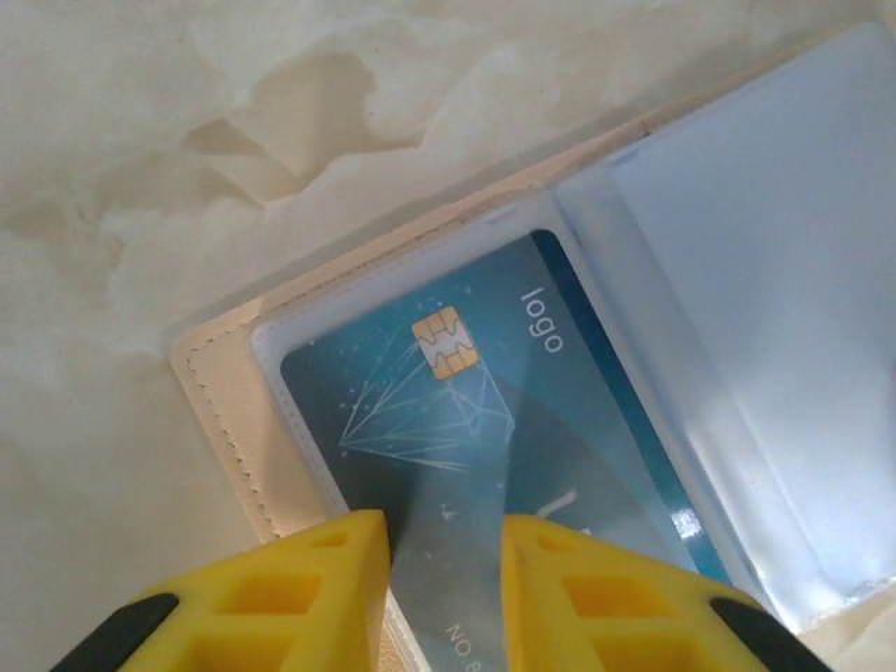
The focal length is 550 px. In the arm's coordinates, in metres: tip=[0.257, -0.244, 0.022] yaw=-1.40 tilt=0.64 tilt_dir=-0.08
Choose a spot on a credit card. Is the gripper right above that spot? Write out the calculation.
Credit card: at (462, 406)
Spot straight below the gripper: (442, 540)
Offset right in the picture ≈ 0.003 m
Offset up in the picture ≈ 0.023 m
Picture right, in the arm's axes = (cos(yaw), sin(yaw)) = (cos(-1.40), sin(-1.40)) = (0.170, -0.985)
Picture up, in the arm's axes = (-sin(yaw), cos(yaw)) = (0.985, 0.170)
Move = offset right × picture right + offset up × picture up = 0.003 × (0.170, -0.985) + 0.023 × (0.985, 0.170) = (0.023, 0.001) m
Goal = tip + move = (0.257, -0.244) + (0.023, 0.001) = (0.280, -0.243) m
Distance to move = √(0.023² + 0.001²) = 0.023 m
Lined up (within 0.02 m)? 0.023 ≥ 0.02, so no
